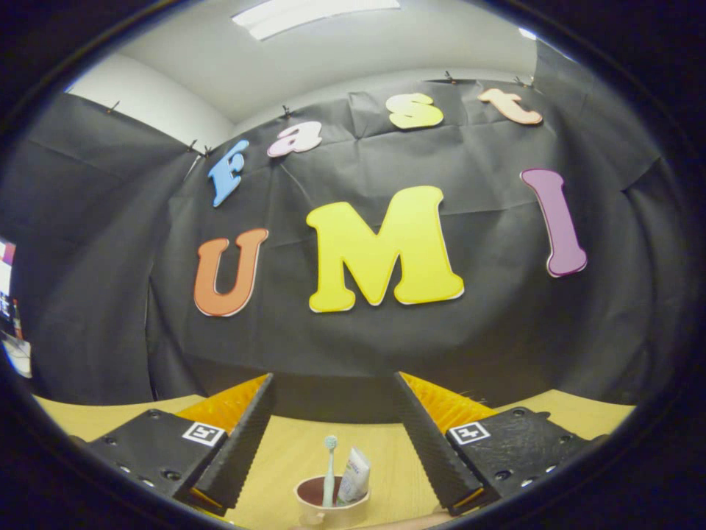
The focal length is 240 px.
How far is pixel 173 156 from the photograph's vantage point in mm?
864

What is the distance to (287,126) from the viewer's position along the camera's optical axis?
847mm

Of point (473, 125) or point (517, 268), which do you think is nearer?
point (517, 268)

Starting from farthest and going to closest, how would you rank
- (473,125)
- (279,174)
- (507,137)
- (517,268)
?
(279,174) > (473,125) > (507,137) > (517,268)

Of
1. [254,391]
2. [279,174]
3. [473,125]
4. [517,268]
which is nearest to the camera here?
[254,391]

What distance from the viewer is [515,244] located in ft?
1.444

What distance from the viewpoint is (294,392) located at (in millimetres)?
524

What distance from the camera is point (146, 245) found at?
2.411ft

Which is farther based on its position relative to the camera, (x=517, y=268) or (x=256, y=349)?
(x=256, y=349)

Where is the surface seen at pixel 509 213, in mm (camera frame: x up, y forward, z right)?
(140, 460, 377)

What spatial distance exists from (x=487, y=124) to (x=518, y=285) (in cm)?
59.4

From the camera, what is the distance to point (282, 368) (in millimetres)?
542

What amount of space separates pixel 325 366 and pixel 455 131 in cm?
86.9

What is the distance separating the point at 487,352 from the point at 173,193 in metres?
1.453

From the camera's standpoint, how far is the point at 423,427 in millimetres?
78

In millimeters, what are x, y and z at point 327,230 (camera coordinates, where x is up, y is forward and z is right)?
(107, 622, -67)

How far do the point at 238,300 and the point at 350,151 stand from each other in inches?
25.49

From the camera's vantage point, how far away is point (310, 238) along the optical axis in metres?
0.640

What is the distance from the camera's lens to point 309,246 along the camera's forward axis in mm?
633

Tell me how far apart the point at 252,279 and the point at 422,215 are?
0.518 meters

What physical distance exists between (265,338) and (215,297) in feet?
0.855

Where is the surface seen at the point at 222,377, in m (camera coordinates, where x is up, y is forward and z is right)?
(-0.411, 0.589, -0.416)

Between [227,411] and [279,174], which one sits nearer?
[227,411]
